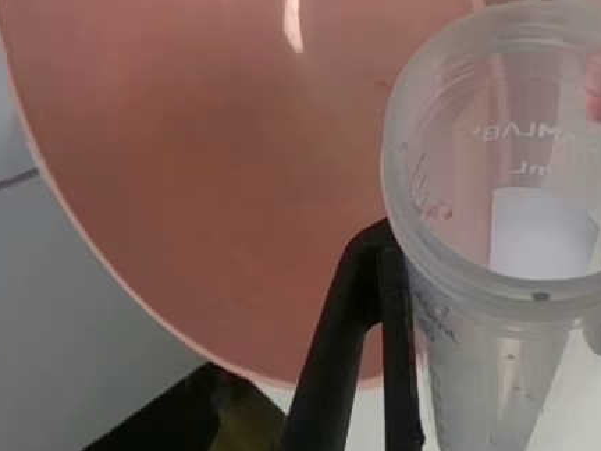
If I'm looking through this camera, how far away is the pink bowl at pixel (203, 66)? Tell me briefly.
About 11 in.

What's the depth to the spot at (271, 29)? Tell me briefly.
Estimated at 11 in.

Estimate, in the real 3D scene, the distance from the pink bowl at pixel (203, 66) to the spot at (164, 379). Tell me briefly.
Roughly 21 in.

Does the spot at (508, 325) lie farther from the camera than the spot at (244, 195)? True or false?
false

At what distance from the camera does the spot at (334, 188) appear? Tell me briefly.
Roughly 11 in.

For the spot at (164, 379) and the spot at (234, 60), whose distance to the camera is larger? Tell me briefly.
I think the spot at (164, 379).

